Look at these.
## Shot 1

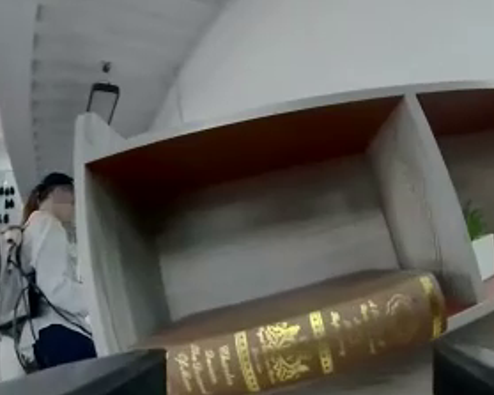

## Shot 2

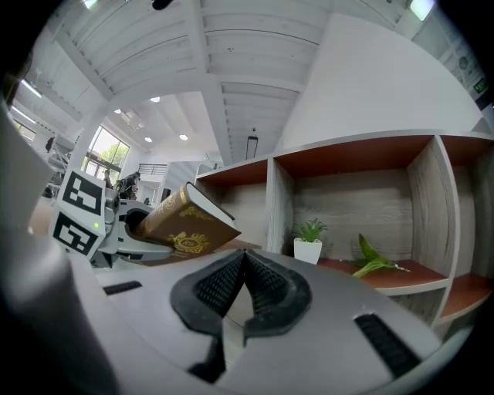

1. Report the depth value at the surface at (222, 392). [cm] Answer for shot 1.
I'd estimate 14.4 cm.
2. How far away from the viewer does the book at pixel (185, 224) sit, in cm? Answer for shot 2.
Looks like 15.7 cm.
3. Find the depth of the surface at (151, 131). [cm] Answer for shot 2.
Its depth is about 351.2 cm.
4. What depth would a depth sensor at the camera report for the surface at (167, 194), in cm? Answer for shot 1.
Close to 34.4 cm.
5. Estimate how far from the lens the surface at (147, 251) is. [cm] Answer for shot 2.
13.2 cm or so.
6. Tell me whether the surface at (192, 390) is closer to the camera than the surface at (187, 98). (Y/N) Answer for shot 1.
Y.
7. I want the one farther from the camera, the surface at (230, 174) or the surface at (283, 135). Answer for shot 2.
The surface at (283, 135) sits farther back.
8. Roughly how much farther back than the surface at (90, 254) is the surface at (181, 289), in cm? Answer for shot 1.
11.5 cm more distance.
